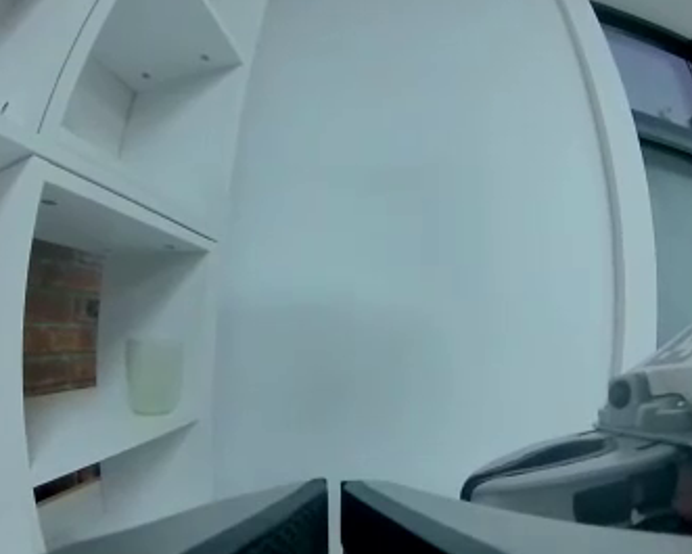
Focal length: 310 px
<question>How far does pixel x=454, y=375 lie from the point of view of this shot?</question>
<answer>20.9 in</answer>
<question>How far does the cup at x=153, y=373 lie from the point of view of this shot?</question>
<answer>13.4 in</answer>
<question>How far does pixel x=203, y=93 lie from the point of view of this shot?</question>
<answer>19.2 in</answer>
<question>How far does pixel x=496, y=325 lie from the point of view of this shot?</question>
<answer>21.3 in</answer>
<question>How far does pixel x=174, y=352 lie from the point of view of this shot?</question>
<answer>15.2 in</answer>
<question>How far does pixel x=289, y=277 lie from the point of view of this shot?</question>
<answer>23.3 in</answer>
